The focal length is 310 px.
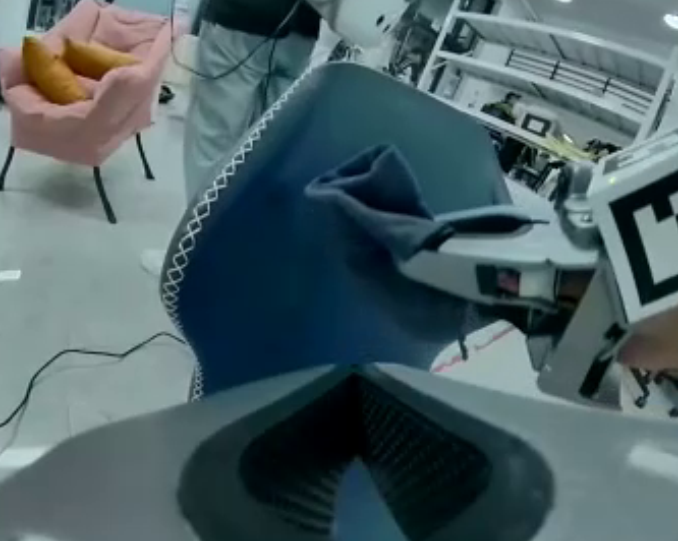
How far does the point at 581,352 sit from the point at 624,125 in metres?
2.508

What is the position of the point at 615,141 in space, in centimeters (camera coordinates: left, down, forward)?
(-212.7, -89.5, 169.9)

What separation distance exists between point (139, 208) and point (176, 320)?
135.0 centimetres

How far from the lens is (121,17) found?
101.1 cm

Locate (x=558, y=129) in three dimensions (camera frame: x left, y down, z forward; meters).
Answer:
(-1.664, -1.004, 1.825)

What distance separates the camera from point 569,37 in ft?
4.738

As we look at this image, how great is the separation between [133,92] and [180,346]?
3.143 ft

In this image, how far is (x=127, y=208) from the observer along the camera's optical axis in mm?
1226

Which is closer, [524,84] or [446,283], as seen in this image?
[446,283]

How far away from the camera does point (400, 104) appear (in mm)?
270

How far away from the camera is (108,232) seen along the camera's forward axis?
107.3cm

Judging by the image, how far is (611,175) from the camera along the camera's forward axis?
0.106 m

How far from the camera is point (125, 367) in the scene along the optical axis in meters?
0.756

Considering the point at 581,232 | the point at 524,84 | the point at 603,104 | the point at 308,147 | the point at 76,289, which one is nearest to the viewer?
the point at 581,232

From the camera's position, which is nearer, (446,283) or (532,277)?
(532,277)

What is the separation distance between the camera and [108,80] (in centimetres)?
81.4

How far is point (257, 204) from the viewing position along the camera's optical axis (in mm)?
219

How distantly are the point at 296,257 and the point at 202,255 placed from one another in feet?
0.272

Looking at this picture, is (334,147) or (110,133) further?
(110,133)

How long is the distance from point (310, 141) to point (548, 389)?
0.825 ft

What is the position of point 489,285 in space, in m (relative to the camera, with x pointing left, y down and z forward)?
(-0.083, 0.010, 0.161)

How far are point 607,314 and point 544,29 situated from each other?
2.643m

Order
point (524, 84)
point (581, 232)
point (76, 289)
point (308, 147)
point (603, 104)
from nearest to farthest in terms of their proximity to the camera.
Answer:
1. point (581, 232)
2. point (308, 147)
3. point (76, 289)
4. point (603, 104)
5. point (524, 84)
